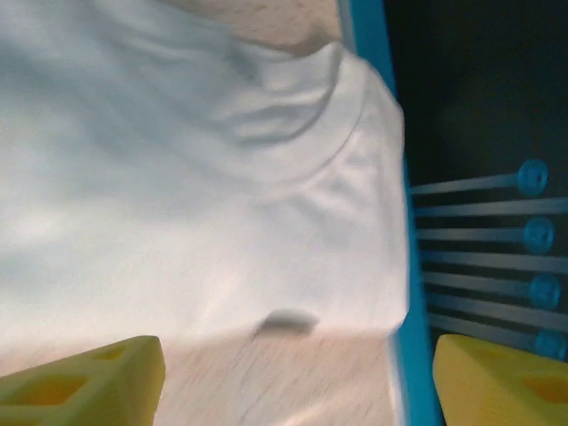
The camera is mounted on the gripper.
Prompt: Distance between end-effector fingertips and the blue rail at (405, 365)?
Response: Roughly 23.7 cm.

